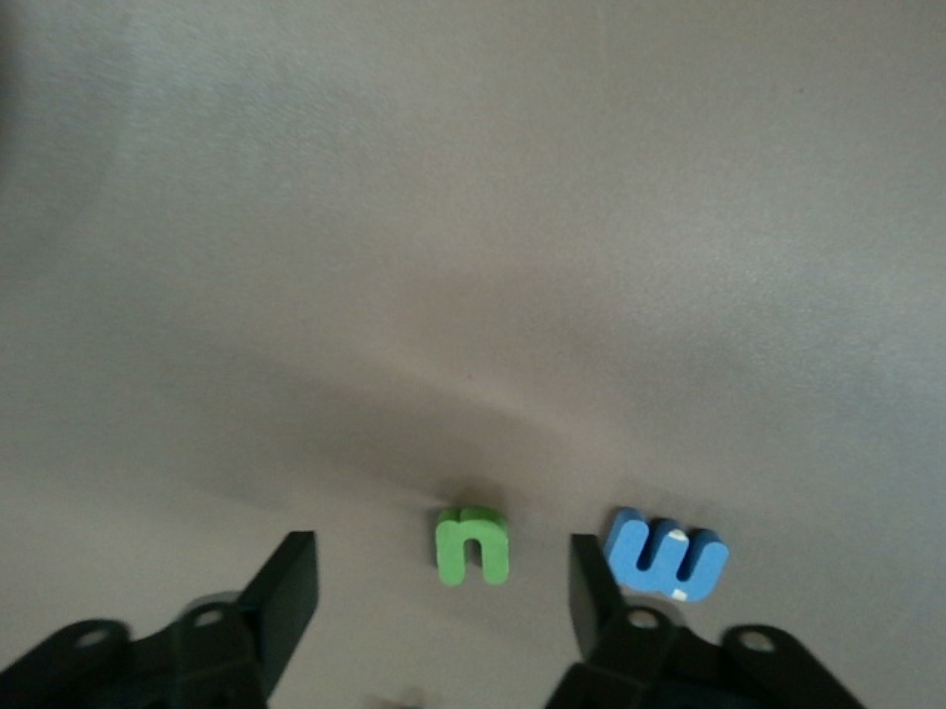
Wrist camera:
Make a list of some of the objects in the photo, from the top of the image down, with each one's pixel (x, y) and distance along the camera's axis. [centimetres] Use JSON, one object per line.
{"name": "green letter n", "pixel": [457, 526], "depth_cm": 18.4}
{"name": "blue letter m", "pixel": [661, 559], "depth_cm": 18.5}

